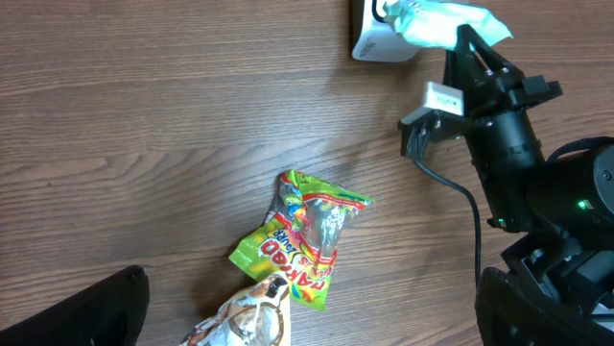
**Is point (552, 210) at less than 16 in from the camera?**
Yes.

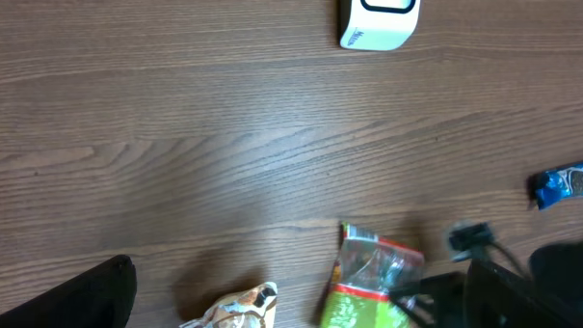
**Is point (480, 110) at less than 10 in from the camera?**
No.

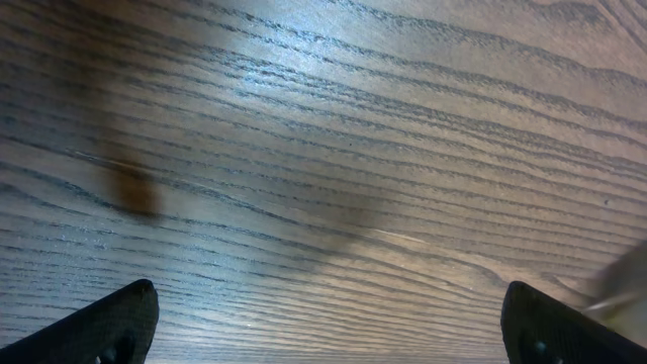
**Is point (119, 185) at less than 6.8 in from the camera?**
Yes.

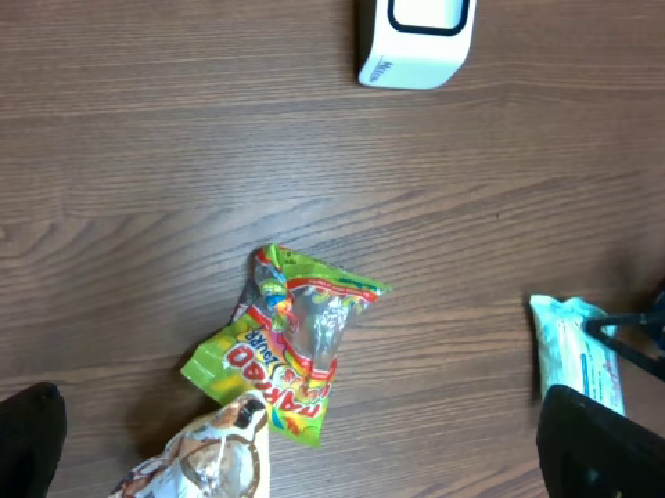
**Is point (6, 345) at less than 31 in from the camera?**
Yes.

